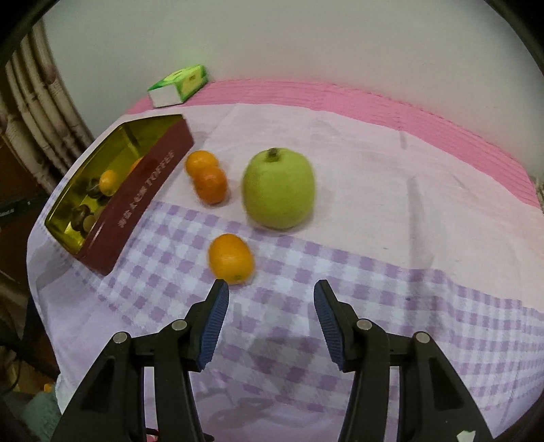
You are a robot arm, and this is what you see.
> distance from camera to the green pear @ (278, 186), in inches?
5.9 in
> Planning a pinch grasp on the small orange citrus @ (231, 263): how wide is it, in inches?
1.3 in
> What would you say the width of the green pear @ (278, 186) is, in inches?
2.3 in
> distance from camera to the smaller orange @ (199, 160), in inches?
8.2 in
